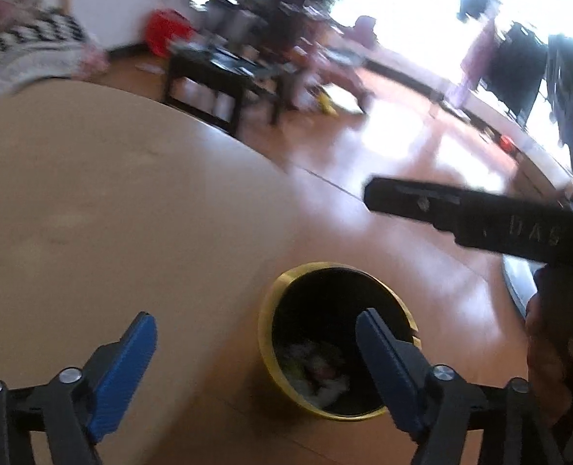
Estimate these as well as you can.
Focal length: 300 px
Q1. the depth at the surface at <329, 38>? Use centimetres. Use a full sentence.
A1. From the look of it, the surface at <329, 38> is 155.1 centimeters from the camera.

Q2. Seen from the camera, which is farther off, the surface at <141, 285> or the surface at <301, 291>? Use a full sentence.
A2. Depth comparison of the surface at <141, 285> and the surface at <301, 291>: the farther is the surface at <301, 291>.

Q3. Find the depth of the surface at <32, 46>. Use centimetres. Use a full sentence.
A3. The surface at <32, 46> has a depth from the camera of 52.5 centimeters.

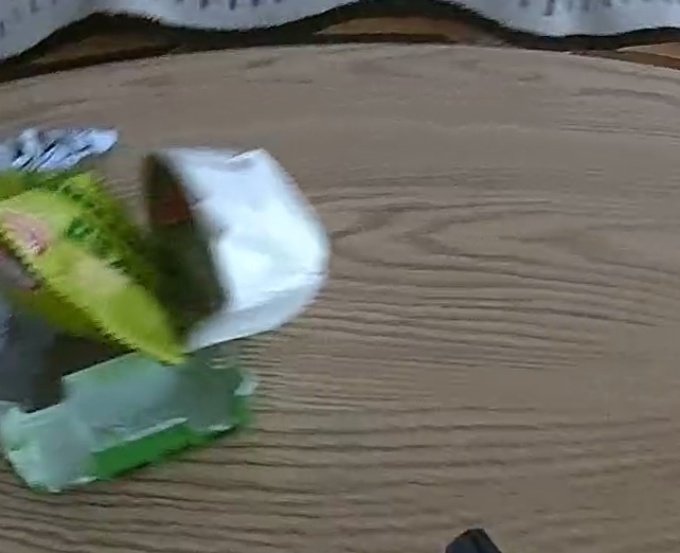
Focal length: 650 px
Q4. the depth at the surface at <139, 119>? Use centimetres. Use a full sentence.
A4. From the look of it, the surface at <139, 119> is 36.5 centimeters from the camera.

Q5. Seen from the camera, which is farther off, the surface at <232, 510> or the surface at <500, 301>? Use a full sentence.
A5. Depth comparison of the surface at <232, 510> and the surface at <500, 301>: the farther is the surface at <500, 301>.

Q6. Find the depth of the surface at <365, 322>. Use centimetres. Use a full sentence.
A6. The surface at <365, 322> has a depth from the camera of 24.4 centimeters.

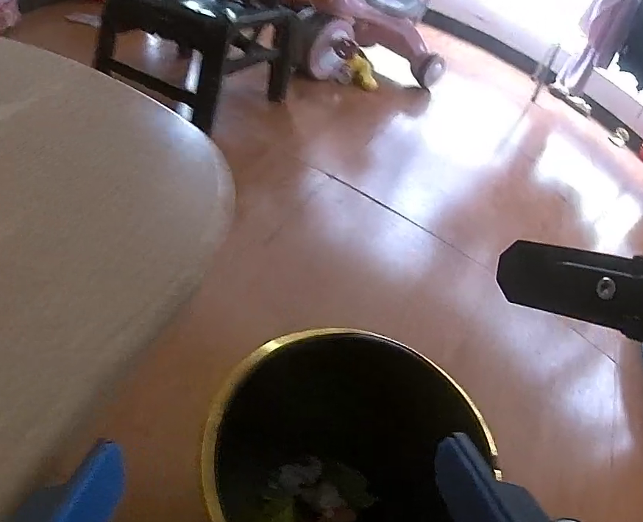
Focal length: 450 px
Q7. the depth at the surface at <586, 159>? Use centimetres. Use a full sentence.
A7. From the look of it, the surface at <586, 159> is 184.8 centimeters from the camera.

Q8. Seen from the camera, which is farther off, the surface at <381, 36> or the surface at <258, 113>? Use a full sentence.
A8. Depth comparison of the surface at <381, 36> and the surface at <258, 113>: the farther is the surface at <381, 36>.

Q9. Find the depth of the surface at <429, 377>. Use centimetres. Use a full sentence.
A9. The surface at <429, 377> has a depth from the camera of 39.0 centimeters.

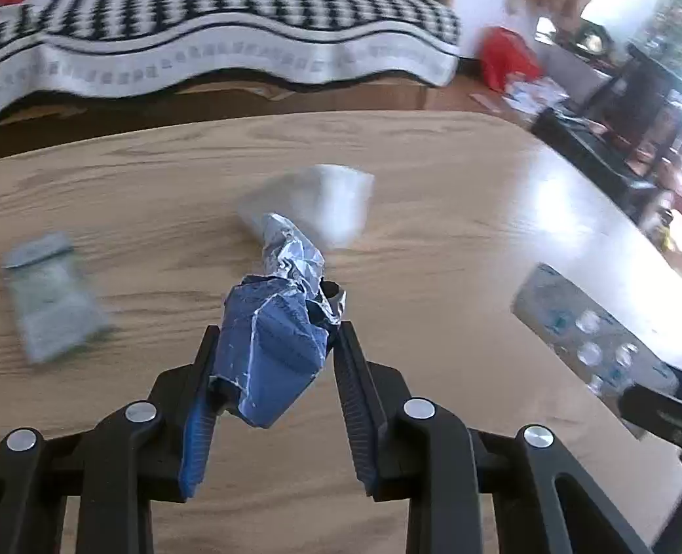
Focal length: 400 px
Q10. the depth at the surface at <371, 83>? Use centimetres. Use a full sentence.
A10. From the look of it, the surface at <371, 83> is 92.3 centimeters from the camera.

Q11. Seen from the camera, which is farther off, the surface at <190, 547> or the surface at <192, 164>? Use a full sentence.
A11. Depth comparison of the surface at <190, 547> and the surface at <192, 164>: the farther is the surface at <192, 164>.

Q12. Find the depth of the surface at <289, 205>. Use centimetres. Use a full sentence.
A12. The surface at <289, 205> has a depth from the camera of 25.3 centimeters.

